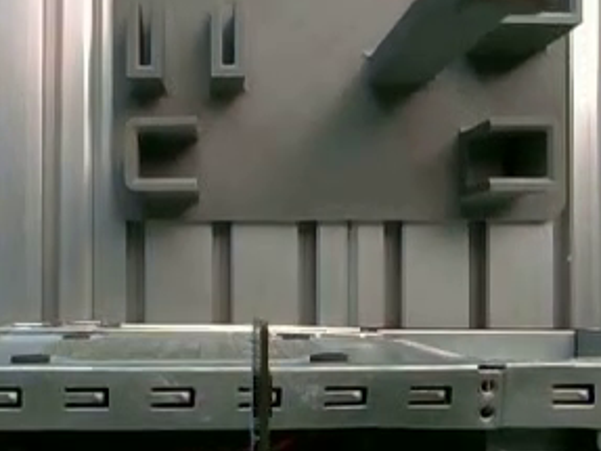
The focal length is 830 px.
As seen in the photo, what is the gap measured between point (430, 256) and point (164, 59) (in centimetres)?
15.0

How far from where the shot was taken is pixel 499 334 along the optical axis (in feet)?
1.266

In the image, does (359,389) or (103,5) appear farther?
(103,5)

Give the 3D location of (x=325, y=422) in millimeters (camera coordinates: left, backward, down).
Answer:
(-6, -213, 51)

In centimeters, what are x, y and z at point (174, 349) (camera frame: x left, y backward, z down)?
(4.2, -27.0, 4.1)

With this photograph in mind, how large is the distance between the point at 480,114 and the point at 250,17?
0.375 feet

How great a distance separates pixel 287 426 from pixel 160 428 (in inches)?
1.29

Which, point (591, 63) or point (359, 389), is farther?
point (591, 63)

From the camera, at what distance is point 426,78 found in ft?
1.265

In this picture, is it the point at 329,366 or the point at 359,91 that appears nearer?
the point at 329,366

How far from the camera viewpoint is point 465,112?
15.53 inches

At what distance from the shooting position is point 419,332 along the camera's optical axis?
1.254 feet

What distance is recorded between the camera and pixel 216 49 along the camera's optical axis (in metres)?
0.360

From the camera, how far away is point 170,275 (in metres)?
0.376

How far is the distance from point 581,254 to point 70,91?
0.813 feet

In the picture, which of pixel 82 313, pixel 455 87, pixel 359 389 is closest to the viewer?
pixel 359 389

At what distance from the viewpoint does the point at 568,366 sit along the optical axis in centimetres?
22.2

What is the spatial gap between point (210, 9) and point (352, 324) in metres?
0.157

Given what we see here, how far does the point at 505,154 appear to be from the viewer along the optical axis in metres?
0.379

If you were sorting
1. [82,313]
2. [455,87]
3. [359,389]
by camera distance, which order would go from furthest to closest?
[455,87] → [82,313] → [359,389]

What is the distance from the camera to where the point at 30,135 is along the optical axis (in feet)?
1.224

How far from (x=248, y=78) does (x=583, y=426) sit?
0.730ft

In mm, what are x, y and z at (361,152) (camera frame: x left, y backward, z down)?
(-27, -387, -33)
